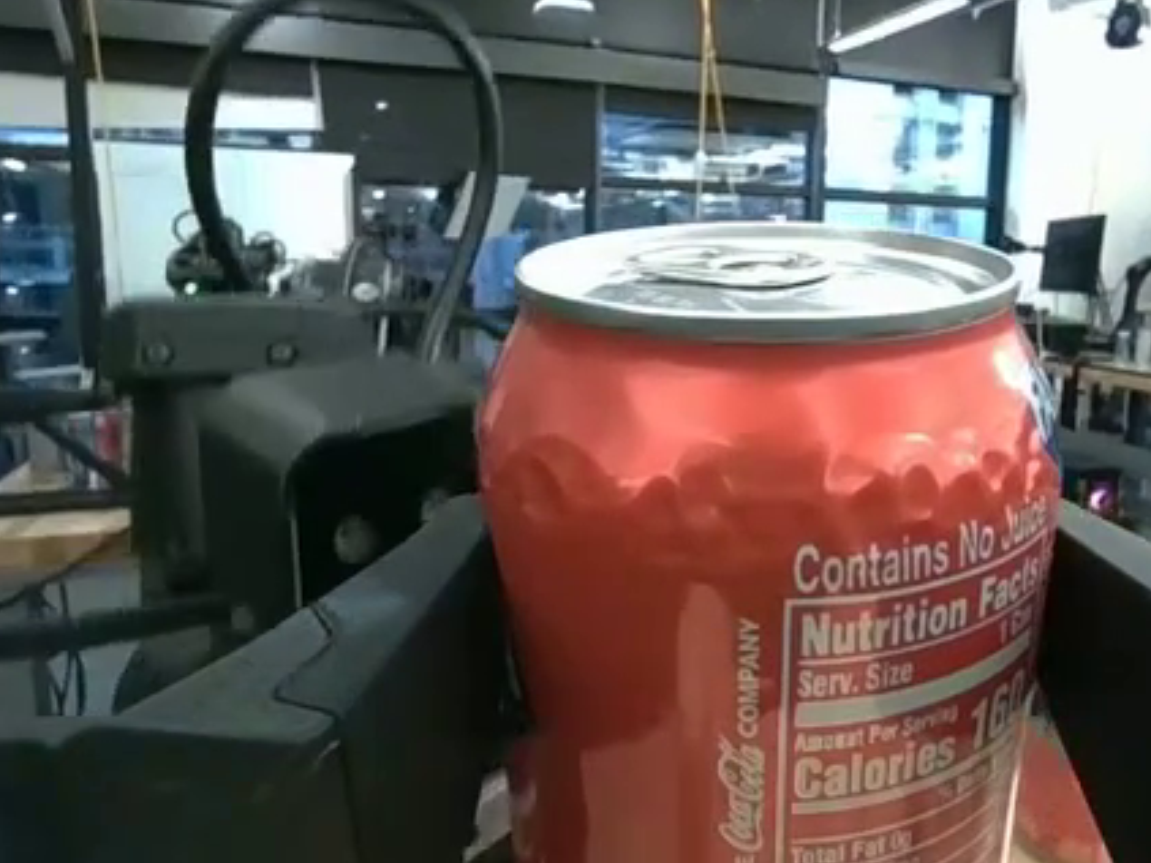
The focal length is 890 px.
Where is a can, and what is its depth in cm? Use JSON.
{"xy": [774, 477], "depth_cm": 7.1}
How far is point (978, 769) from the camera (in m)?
0.085
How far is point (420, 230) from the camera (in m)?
4.757
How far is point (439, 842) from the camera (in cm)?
8.2
